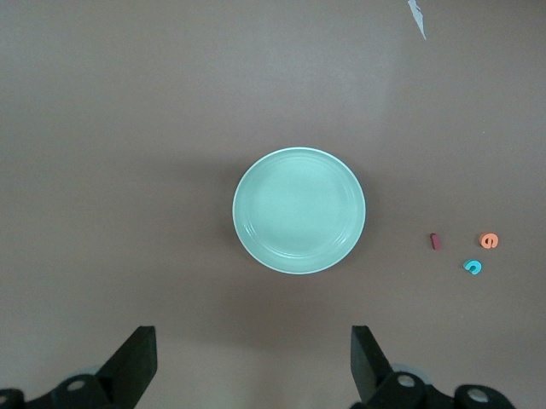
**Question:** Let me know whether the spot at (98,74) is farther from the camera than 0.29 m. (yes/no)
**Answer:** yes

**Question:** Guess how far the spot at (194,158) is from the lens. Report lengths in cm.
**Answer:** roughly 50.4 cm

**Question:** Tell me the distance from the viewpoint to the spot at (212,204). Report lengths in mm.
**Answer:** roughly 522 mm

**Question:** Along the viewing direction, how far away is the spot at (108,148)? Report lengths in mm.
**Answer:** roughly 504 mm

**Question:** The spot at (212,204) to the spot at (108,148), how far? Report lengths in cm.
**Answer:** roughly 17.9 cm

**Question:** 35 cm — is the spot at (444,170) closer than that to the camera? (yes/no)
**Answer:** no

